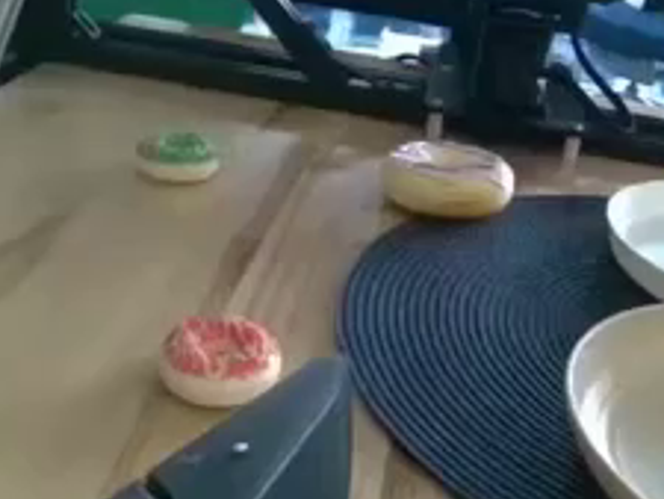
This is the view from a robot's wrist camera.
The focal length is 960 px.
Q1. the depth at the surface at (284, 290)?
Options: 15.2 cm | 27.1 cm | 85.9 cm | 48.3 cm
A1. 48.3 cm

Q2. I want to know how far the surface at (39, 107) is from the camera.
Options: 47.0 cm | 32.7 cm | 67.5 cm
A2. 67.5 cm

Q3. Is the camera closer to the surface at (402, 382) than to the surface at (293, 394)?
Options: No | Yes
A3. No

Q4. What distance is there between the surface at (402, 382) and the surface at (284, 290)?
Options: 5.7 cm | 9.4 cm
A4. 9.4 cm

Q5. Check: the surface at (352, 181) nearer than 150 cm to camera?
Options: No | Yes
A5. Yes

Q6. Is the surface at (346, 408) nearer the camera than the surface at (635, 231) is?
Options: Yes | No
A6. Yes

